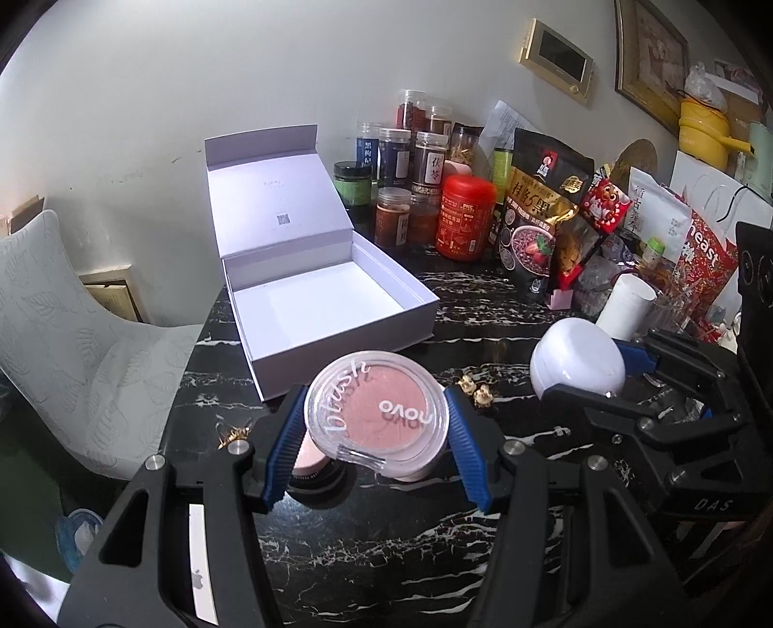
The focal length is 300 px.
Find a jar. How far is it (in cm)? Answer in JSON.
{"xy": [393, 206], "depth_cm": 50.3}
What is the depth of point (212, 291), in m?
0.75
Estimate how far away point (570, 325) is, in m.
0.11
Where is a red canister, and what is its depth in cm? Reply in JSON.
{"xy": [468, 201], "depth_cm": 48.6}
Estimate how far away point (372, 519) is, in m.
0.20
